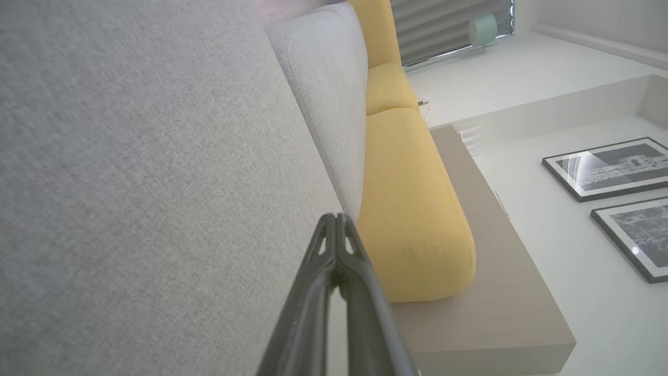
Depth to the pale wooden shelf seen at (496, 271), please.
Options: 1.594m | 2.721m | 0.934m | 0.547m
0.934m
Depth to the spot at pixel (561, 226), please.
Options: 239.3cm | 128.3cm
128.3cm
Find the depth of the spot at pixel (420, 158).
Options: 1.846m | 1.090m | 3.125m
1.090m
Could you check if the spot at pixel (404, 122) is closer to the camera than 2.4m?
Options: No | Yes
Yes
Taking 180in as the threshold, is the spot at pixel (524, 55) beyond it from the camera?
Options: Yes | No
No
